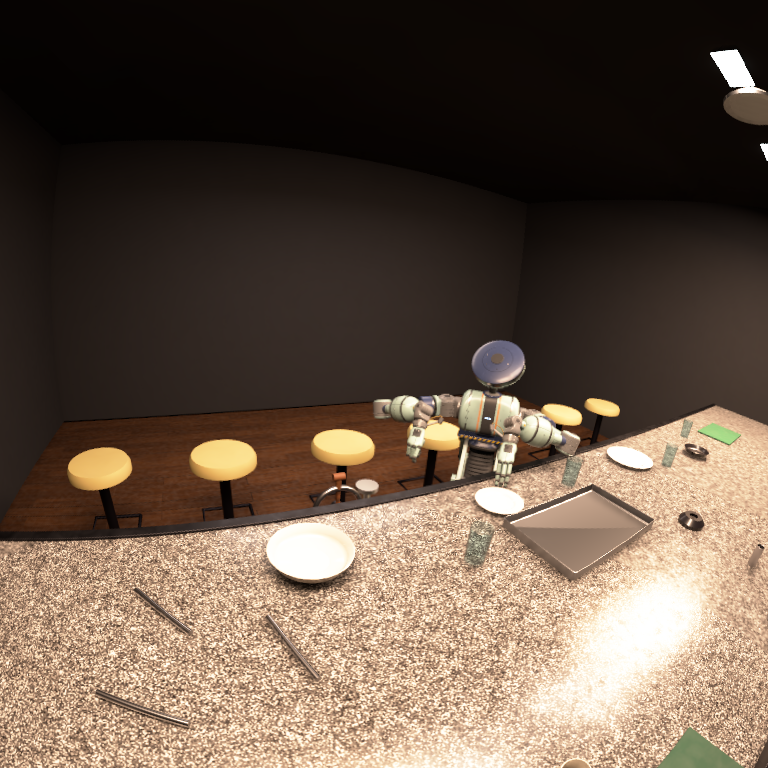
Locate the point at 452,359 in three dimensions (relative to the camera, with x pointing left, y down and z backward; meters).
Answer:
(-1.065, -0.381, -6.072)

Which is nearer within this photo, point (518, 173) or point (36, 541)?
point (36, 541)

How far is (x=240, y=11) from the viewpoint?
1.360 meters

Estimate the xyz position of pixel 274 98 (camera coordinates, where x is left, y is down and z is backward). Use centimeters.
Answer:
(92.2, -240.5, -263.4)

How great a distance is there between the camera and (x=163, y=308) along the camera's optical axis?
401.3 centimetres

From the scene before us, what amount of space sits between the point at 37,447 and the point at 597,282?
7105 mm

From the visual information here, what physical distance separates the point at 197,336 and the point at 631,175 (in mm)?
5283

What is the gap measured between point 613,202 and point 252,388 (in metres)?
5.488

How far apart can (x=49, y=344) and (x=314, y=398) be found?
3.480 m

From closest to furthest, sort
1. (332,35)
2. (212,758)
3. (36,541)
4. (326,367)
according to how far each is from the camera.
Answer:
(212,758), (36,541), (332,35), (326,367)

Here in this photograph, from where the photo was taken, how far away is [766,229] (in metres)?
2.601

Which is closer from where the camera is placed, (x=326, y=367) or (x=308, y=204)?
(x=308, y=204)

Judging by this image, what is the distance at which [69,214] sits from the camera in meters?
3.149

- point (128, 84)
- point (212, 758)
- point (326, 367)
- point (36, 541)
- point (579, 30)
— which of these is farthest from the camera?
point (326, 367)

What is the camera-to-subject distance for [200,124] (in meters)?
3.085

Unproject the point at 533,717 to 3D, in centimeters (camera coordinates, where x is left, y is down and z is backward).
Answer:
(-28.7, 64.1, -52.9)

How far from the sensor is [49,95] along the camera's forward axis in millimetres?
1706

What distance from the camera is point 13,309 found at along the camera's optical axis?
2.380 meters

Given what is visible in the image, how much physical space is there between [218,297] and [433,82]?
3.273 m

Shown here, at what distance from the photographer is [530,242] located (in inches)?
233.94

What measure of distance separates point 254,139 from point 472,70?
275.2 centimetres

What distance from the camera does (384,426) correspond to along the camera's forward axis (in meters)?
4.757

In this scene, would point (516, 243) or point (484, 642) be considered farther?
point (516, 243)
